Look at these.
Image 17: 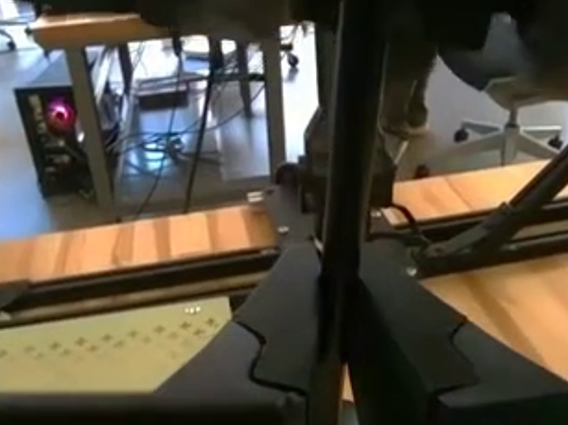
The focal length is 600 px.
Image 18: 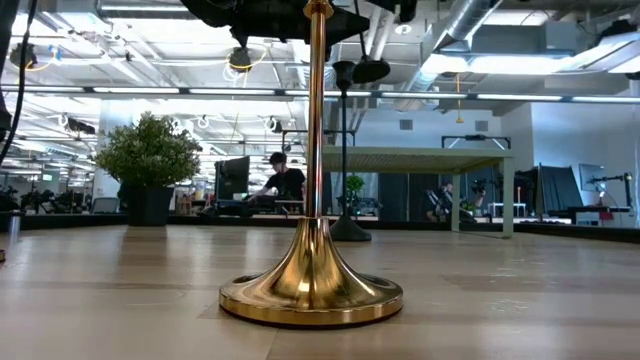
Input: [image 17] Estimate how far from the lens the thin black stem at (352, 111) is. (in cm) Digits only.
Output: 8.4
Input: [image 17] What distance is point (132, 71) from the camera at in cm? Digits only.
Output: 296.5
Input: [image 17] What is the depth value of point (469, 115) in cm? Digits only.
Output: 298.2
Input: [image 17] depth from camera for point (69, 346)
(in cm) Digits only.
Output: 37.8
